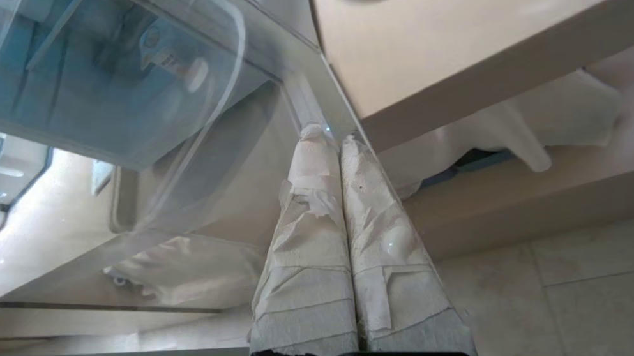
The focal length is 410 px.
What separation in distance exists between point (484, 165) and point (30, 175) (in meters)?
1.112

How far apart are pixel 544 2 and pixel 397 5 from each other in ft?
0.464

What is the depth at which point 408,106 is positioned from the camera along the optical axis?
1.346ft

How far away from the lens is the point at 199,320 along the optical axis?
192.2 cm

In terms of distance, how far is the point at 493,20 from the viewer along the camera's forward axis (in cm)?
35.5

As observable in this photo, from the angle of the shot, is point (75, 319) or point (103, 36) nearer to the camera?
point (103, 36)

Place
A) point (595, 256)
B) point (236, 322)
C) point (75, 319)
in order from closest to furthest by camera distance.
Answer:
point (595, 256), point (75, 319), point (236, 322)

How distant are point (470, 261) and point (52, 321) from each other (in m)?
1.386

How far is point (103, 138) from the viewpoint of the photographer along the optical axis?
2.003 ft

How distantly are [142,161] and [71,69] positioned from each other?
0.168 meters

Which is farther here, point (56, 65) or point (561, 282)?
point (561, 282)

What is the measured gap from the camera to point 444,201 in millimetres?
871

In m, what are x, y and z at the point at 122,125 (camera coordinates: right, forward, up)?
(-0.308, 0.641, 0.083)

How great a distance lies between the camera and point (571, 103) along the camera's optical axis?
0.628 meters

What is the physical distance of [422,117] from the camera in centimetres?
43.7

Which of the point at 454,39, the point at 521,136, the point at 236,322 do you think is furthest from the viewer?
the point at 236,322

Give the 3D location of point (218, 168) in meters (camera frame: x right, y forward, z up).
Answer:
(-0.133, 0.554, 0.013)

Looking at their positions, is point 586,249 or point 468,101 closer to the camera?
point 468,101

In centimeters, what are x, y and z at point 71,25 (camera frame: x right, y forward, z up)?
(-34.8, 57.2, 21.7)

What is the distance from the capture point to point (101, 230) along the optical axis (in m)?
0.748

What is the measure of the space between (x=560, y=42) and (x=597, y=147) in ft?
1.529

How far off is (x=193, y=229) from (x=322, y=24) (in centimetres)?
41.8

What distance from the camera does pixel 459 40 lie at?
37.1cm
